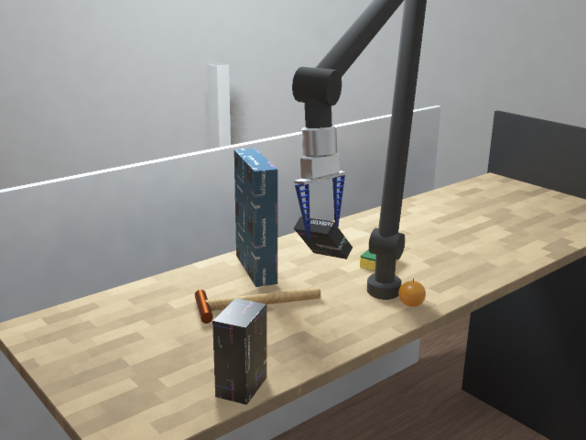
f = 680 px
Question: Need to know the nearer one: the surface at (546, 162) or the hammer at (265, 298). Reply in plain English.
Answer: Weighing the surface at (546, 162) against the hammer at (265, 298) for camera distance, the nearer is the hammer at (265, 298).

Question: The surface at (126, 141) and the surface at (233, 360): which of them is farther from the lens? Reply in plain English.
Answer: Out of the surface at (126, 141) and the surface at (233, 360), the one further from the camera is the surface at (126, 141).

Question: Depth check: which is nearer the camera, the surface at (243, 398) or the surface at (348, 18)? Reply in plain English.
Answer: Of the surface at (243, 398) and the surface at (348, 18), the shallower in depth is the surface at (243, 398).

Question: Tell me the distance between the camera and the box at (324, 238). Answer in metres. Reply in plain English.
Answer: The distance from the camera to the box at (324, 238) is 1.21 m.

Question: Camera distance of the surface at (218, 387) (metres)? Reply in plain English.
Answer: The surface at (218, 387) appears at a camera distance of 1.21 m.

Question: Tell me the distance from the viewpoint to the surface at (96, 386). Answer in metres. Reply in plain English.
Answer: The picture puts the surface at (96, 386) at a depth of 1.25 m.

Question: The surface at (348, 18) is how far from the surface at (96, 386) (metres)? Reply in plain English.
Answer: Going straight from the surface at (96, 386) to the surface at (348, 18) covers 3.64 m.

